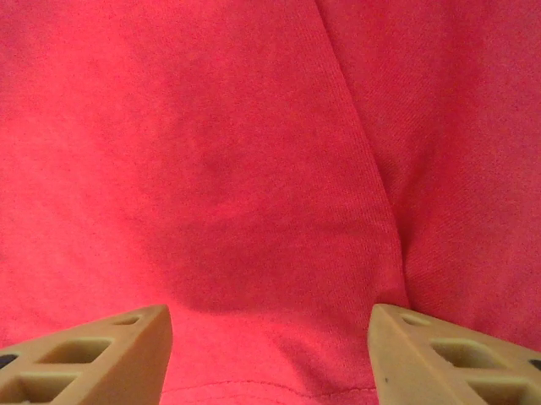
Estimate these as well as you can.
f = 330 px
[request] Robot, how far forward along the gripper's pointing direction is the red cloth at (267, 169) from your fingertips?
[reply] approx. 1.8 centimetres
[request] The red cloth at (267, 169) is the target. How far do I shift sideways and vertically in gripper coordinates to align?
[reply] 0.1 centimetres left and 3.9 centimetres up
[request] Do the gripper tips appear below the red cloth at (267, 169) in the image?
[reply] yes
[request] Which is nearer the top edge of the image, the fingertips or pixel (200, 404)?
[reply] the fingertips
